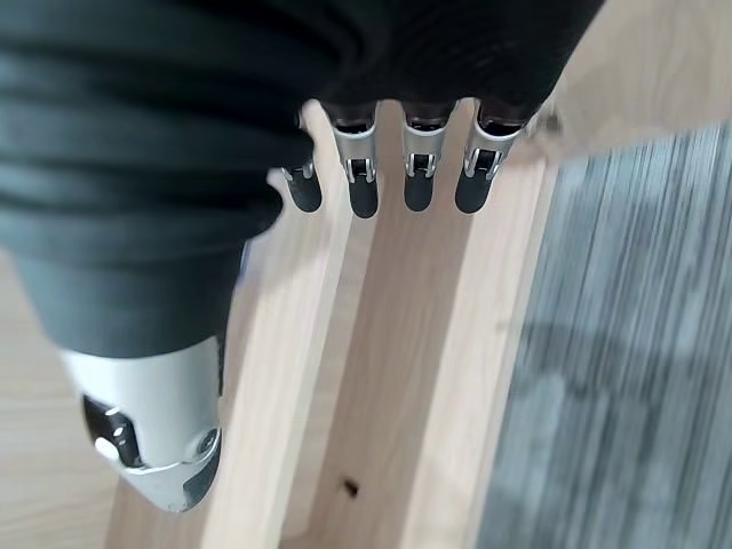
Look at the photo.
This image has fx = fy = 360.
Query: What's the range from the camera to the point at (669,138)? Tell me briefly.
Result: The point at (669,138) sits about 52.9 centimetres away.
Query: How far does the point at (657,149) sit from the point at (272,213)? Tell me briefly.
Result: I get 70.2 centimetres.
Query: The point at (404,61) closer than the point at (578,209)? Answer yes or no.
Result: yes
Query: Depth check: which is nearer the camera, the point at (657,149) or the point at (272,213)? Tell me briefly.
Result: The point at (272,213), it seems.
